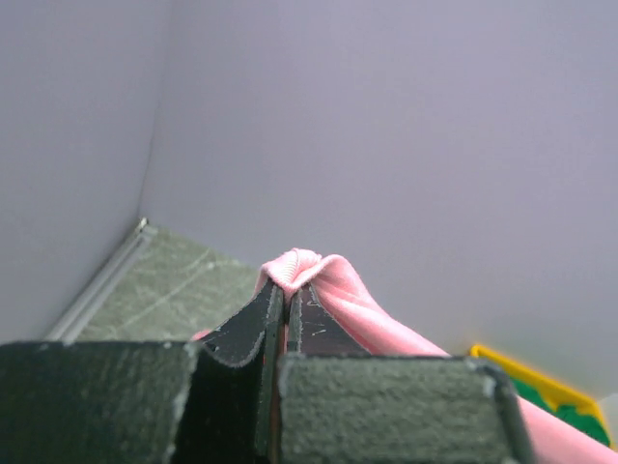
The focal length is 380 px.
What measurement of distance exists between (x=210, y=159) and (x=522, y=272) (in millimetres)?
649

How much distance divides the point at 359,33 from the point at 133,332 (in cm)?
60.3

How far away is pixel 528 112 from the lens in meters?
0.56

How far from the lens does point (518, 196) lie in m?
0.65

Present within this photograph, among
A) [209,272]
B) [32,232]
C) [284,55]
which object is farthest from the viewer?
[209,272]

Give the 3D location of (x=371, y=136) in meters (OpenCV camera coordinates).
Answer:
(0.106, -0.162, 0.629)

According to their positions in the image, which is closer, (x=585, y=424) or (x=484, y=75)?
(x=484, y=75)

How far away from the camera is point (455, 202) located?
2.217ft

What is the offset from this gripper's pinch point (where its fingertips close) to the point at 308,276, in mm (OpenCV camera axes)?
(6, -2, -13)

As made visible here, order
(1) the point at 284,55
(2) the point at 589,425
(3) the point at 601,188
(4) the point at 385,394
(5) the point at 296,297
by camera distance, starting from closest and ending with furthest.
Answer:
(4) the point at 385,394 < (5) the point at 296,297 < (1) the point at 284,55 < (3) the point at 601,188 < (2) the point at 589,425

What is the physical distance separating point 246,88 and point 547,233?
58.9 centimetres

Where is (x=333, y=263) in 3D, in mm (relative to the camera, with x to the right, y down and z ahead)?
(11, 12, 159)

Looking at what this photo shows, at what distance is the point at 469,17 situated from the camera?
0.50m

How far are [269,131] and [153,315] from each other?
39.2 cm

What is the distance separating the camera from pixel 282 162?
69.0 cm

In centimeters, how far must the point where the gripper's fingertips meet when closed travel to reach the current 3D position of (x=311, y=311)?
4.9

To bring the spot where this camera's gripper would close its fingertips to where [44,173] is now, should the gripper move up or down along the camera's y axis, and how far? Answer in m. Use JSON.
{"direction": "up", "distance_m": 0.088}

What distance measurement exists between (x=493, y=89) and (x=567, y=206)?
10.01 inches

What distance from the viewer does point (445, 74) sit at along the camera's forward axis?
1.806 feet

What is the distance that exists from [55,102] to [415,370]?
478mm

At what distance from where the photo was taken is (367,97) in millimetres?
591

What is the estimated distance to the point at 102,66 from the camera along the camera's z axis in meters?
0.45

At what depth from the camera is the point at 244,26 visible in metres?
0.56

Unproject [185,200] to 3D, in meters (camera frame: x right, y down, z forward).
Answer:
(-0.254, -0.071, 0.787)

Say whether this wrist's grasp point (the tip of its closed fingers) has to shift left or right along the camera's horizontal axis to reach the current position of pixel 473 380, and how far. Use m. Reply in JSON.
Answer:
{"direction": "right", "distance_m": 0.020}

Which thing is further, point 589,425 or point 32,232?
point 589,425
